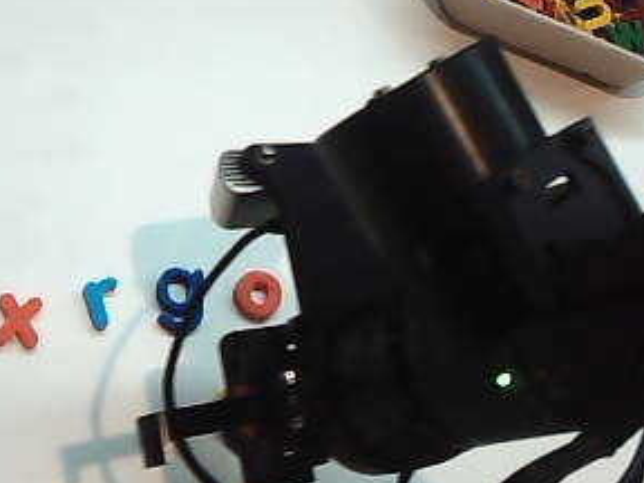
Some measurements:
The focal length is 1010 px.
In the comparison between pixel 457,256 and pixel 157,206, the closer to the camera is pixel 457,256.
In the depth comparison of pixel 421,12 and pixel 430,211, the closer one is pixel 430,211.
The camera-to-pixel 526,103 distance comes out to 27.6 cm.
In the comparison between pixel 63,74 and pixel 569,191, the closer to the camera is pixel 569,191.
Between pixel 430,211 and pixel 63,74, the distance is 31.3 cm.
